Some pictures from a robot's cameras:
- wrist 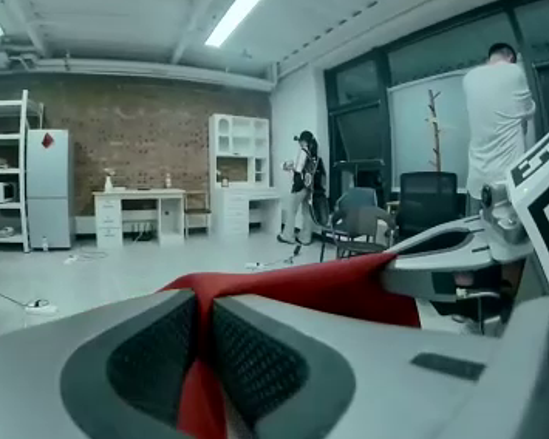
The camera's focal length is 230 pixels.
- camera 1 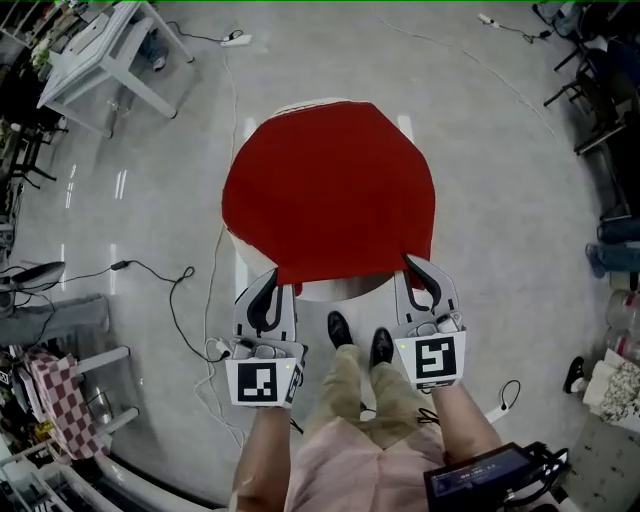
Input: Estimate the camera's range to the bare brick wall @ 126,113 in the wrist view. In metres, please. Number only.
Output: 2.78
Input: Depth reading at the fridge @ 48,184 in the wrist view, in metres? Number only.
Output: 1.92
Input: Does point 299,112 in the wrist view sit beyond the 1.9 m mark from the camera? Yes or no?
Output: Yes
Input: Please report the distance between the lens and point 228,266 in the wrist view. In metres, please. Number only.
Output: 2.60
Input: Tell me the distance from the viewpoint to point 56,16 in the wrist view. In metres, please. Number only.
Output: 1.25
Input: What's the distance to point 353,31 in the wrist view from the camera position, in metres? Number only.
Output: 2.57
